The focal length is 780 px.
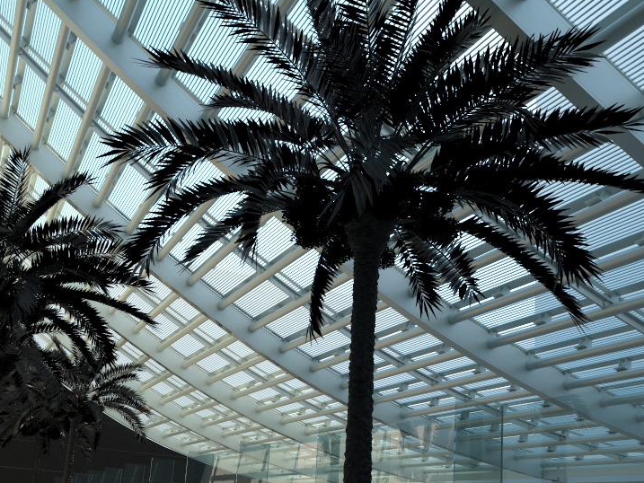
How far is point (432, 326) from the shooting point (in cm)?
1449

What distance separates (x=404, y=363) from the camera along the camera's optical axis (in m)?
17.6

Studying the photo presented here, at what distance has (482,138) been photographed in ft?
26.6

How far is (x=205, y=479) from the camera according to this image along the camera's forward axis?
1419cm

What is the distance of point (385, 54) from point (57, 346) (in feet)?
64.5

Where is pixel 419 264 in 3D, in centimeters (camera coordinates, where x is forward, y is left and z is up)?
(957, -116, -29)

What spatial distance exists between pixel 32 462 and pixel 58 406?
13569mm

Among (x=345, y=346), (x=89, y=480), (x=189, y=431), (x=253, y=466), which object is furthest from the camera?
(x=189, y=431)

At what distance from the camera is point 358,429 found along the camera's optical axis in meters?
7.03

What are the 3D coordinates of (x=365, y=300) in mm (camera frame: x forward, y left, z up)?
(7488, -409, -564)

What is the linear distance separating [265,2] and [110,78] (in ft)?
15.5

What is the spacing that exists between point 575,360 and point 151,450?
26.1 m

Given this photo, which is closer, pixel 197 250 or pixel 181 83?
pixel 197 250

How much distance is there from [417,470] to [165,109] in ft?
25.8

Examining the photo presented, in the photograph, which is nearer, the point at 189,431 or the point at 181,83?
the point at 181,83

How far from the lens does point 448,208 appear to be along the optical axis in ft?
24.6

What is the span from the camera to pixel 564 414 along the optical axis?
254 inches

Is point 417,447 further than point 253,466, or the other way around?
point 253,466

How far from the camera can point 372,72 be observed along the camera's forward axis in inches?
274

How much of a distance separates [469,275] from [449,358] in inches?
263

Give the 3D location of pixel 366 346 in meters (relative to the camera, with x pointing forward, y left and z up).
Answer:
(7.33, -0.41, -0.99)

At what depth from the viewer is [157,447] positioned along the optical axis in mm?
35839

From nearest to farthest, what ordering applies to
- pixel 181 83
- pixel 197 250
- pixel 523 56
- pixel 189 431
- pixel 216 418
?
1. pixel 523 56
2. pixel 197 250
3. pixel 181 83
4. pixel 216 418
5. pixel 189 431
